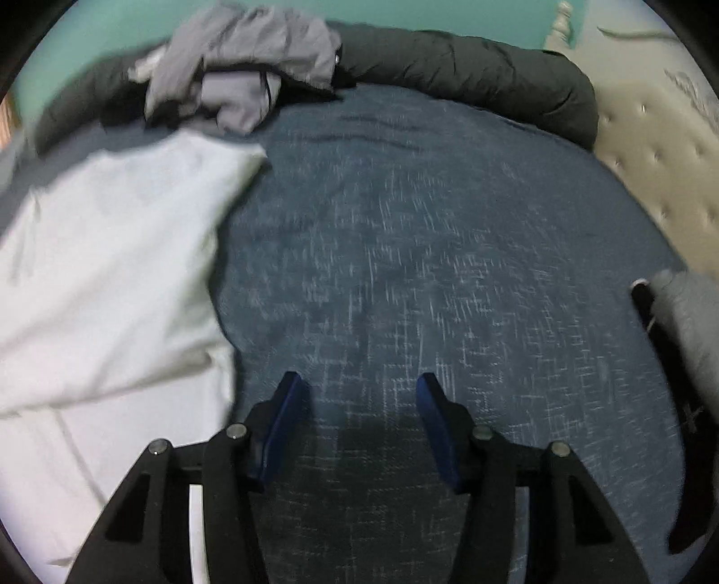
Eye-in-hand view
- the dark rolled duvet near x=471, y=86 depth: 42.4 cm.
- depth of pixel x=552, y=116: 41.3 cm.
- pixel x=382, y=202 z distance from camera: 19.0 cm.
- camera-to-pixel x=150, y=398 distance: 9.2 cm.
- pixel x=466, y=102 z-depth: 46.3 cm.
